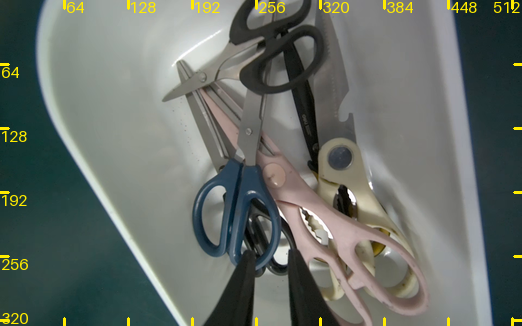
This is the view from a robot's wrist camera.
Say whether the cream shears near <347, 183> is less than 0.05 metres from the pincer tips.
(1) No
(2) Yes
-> 1
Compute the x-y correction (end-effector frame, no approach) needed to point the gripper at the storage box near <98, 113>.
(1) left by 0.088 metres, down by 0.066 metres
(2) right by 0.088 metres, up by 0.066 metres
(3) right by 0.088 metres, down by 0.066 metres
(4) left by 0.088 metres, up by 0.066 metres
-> 4
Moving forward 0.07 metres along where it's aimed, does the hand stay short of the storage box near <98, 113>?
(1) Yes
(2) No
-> 2
